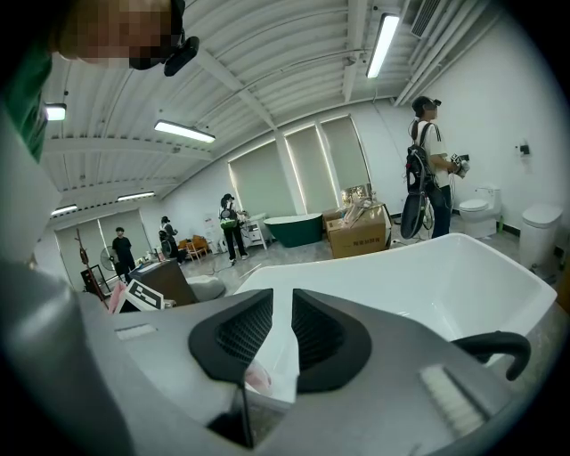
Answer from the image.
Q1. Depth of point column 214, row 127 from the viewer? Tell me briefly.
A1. From the lens, point column 214, row 127 is about 226.9 centimetres away.

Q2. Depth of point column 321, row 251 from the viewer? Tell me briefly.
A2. From the lens, point column 321, row 251 is about 218.0 centimetres away.

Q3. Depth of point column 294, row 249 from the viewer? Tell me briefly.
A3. From the lens, point column 294, row 249 is about 260.9 centimetres away.

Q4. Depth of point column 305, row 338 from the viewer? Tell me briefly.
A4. From the lens, point column 305, row 338 is about 7.7 centimetres away.

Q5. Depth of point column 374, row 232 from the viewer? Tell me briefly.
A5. From the lens, point column 374, row 232 is about 149.6 centimetres away.

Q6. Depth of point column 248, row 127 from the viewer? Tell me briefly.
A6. From the lens, point column 248, row 127 is about 273.3 centimetres away.

